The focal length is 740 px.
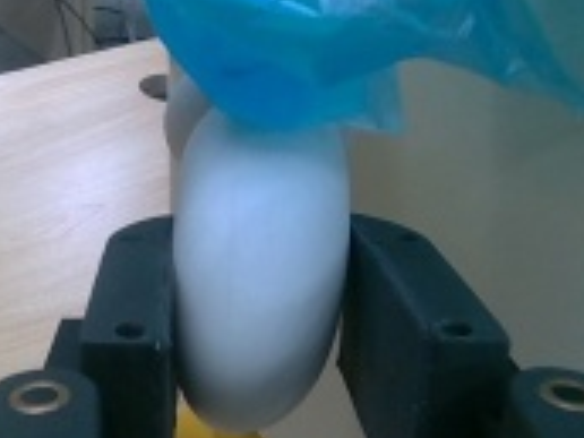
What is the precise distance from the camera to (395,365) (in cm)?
8.3

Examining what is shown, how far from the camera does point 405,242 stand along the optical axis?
0.10 metres

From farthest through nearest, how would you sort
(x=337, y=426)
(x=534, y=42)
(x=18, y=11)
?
(x=18, y=11) → (x=337, y=426) → (x=534, y=42)

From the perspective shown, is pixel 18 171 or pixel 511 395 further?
pixel 18 171

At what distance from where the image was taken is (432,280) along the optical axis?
87mm

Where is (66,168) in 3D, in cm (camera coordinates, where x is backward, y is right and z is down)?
(-44.6, -14.1, -3.2)

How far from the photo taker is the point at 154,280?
8.4 centimetres

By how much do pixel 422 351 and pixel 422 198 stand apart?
0.07 metres

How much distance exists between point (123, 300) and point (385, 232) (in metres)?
0.04

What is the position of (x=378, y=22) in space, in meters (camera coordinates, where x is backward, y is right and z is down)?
(-0.081, 0.009, -0.021)

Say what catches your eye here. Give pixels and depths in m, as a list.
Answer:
- rounded white handle [259, 276]: 0.085 m

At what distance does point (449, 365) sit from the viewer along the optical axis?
75mm

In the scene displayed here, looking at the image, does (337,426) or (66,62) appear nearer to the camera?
(337,426)

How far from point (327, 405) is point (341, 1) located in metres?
0.13

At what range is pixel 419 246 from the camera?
3.75 inches

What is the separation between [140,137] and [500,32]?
423mm

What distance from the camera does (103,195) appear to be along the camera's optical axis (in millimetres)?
428

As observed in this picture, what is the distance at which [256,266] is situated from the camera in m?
0.09
